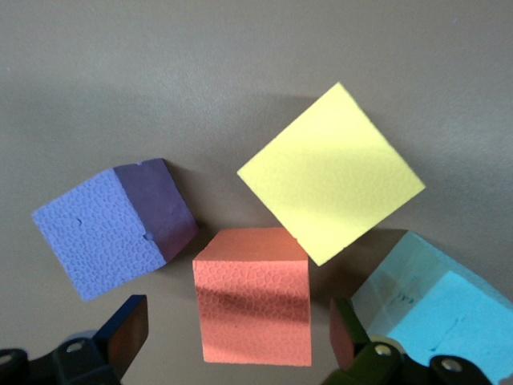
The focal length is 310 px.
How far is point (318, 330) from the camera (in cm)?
22.7
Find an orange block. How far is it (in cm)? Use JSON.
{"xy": [252, 270], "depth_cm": 15.7}
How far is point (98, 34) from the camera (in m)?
0.21
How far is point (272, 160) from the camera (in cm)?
14.2
